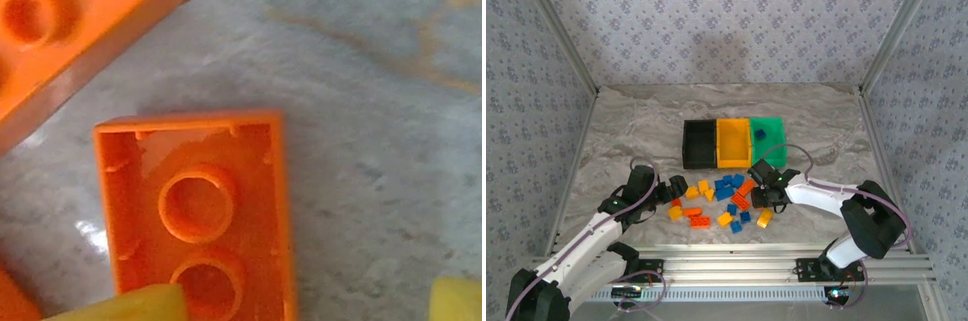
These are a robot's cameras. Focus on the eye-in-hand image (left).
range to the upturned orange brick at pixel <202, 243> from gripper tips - 2.3 centimeters
